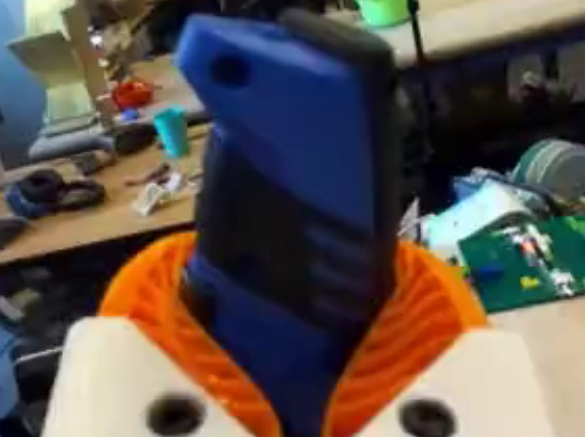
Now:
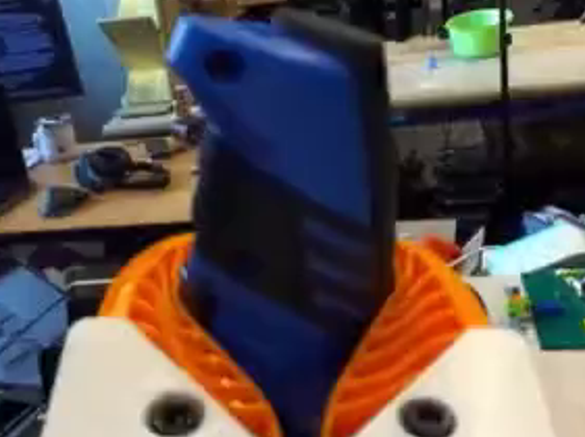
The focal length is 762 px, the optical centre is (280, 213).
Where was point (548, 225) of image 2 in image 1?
[477, 188]
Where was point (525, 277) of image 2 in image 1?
[461, 244]
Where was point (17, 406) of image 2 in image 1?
out of view
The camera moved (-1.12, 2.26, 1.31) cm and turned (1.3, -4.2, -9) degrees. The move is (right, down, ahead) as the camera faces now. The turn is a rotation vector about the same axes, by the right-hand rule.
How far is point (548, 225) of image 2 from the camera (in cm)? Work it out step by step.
In image 1: (477, 188)
Lens distortion: small
With the camera's turn undone = (477, 188) rotated by (-1.3, 4.2, 9) degrees = (538, 241)
Shift in y = 241 − 225 = 16 px
Pixels from centre = 241 − 213 = 28 px
Depth = (focal length × move down − pixels from centre × move ahead) ÷ shift = (762 × 2.26 − 28 × 1.31) ÷ 16 = (1722.12 − 36.68) ÷ 16 = 1685.44 ÷ 16 = 105.3 cm
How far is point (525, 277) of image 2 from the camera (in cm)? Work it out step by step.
In image 1: (461, 244)
Lens distortion: small
With the camera's turn undone = (461, 244) rotated by (-1.3, 4.2, 9) degrees = (513, 295)
Shift in y = 295 − 277 = 18 px
Pixels from centre = 295 − 213 = 82 px
Depth = (focal length × move down − pixels from centre × move ahead) ÷ shift = (762 × 2.26 − 82 × 1.31) ÷ 18 = (1722.12 − 107.42) ÷ 18 = 1614.7 ÷ 18 = 89.7 cm
